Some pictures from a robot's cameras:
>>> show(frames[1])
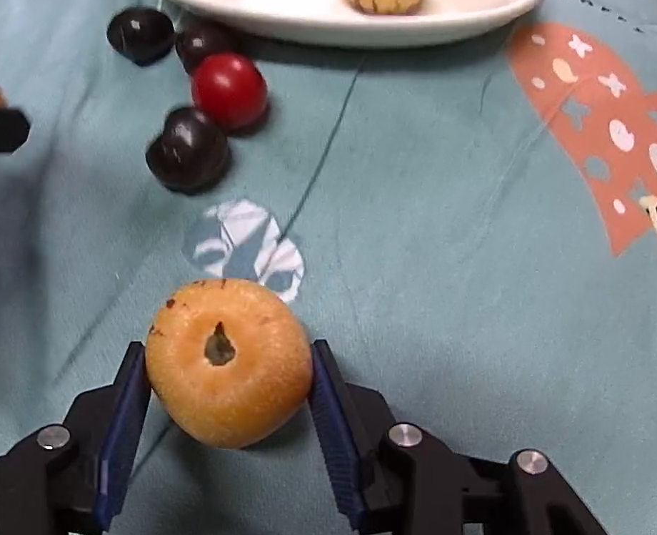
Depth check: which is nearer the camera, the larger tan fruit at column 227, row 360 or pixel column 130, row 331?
the larger tan fruit at column 227, row 360
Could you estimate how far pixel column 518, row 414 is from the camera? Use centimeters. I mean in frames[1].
13.1 cm
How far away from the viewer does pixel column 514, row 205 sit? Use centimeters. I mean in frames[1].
16.1 cm
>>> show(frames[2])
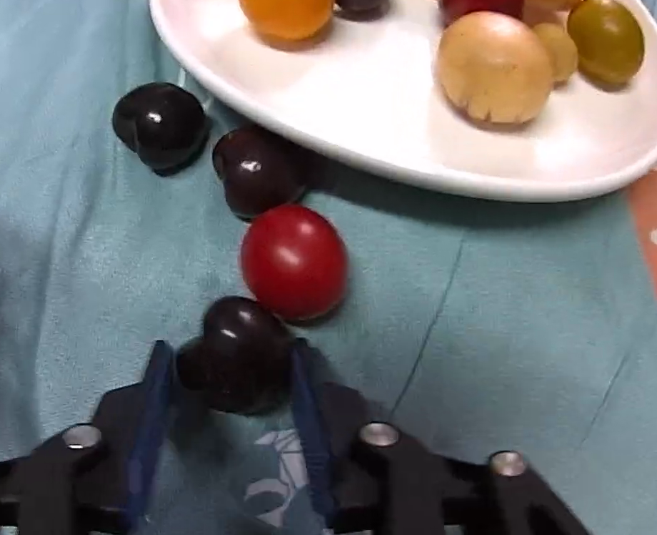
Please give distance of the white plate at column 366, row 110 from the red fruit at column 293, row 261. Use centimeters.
7.3 cm
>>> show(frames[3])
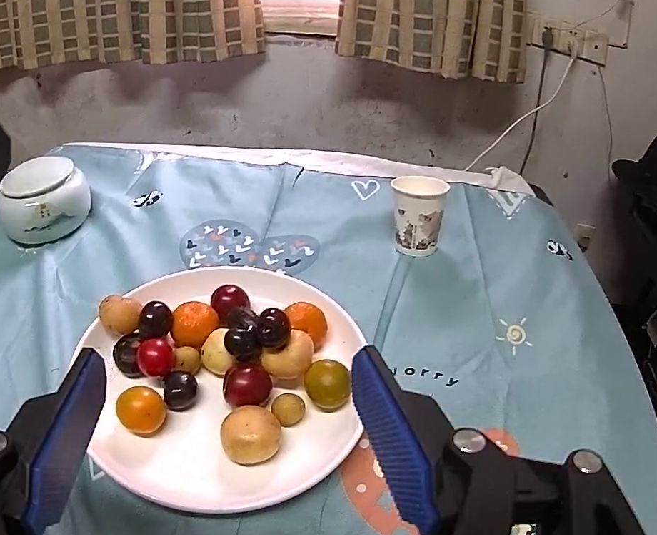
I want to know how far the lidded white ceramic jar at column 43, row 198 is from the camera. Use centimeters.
45.4 cm
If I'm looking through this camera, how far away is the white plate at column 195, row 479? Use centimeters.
28.9 cm
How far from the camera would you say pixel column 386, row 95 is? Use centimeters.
109.3 cm
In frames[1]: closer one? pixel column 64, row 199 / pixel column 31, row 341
pixel column 31, row 341
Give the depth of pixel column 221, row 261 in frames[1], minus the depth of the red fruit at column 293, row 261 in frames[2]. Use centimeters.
3.7 cm
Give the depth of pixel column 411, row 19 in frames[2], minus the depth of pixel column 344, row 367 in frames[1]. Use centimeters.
4.1 cm
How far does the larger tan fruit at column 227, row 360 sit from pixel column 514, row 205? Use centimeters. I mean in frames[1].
12.2 cm
